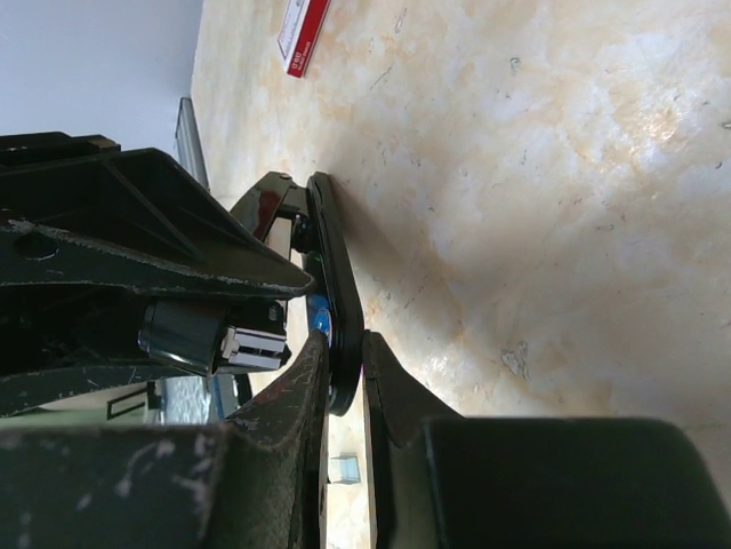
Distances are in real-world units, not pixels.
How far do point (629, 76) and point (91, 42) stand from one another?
759 millimetres

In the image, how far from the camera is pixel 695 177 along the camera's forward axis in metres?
0.099

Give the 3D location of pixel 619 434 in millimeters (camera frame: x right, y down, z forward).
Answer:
(19, 12, 34)

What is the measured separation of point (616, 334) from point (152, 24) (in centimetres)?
75.6

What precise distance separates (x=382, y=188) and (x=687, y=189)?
131 mm

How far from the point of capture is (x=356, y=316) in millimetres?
151

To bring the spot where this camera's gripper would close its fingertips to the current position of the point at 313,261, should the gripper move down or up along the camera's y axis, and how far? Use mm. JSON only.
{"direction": "up", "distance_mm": 28}

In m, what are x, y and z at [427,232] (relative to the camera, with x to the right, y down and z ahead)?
(0.025, -0.018, 0.182)

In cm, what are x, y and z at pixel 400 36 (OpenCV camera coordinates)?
(1.6, -10.8, 19.9)

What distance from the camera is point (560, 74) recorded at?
0.129m

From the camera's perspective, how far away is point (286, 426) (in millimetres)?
73

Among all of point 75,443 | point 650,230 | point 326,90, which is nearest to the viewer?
point 75,443

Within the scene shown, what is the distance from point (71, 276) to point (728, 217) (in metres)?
0.161

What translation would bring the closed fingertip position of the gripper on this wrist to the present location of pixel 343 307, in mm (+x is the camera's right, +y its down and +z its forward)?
(-4, -10, 4)

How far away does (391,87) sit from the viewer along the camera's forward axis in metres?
0.205

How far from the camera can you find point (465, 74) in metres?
0.163

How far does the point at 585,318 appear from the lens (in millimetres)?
122

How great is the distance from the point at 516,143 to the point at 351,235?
0.112m

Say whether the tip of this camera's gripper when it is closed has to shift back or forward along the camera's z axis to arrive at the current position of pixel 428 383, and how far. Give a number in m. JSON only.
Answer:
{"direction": "forward", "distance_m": 0.032}

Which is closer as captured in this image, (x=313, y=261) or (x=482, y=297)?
(x=482, y=297)

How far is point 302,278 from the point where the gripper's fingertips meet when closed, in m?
0.028

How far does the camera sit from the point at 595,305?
12.0 centimetres

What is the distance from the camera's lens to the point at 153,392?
89.0cm

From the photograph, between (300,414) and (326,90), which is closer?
(300,414)

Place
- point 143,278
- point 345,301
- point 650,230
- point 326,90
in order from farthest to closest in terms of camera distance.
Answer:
1. point 326,90
2. point 345,301
3. point 143,278
4. point 650,230

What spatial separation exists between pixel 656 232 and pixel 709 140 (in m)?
0.022
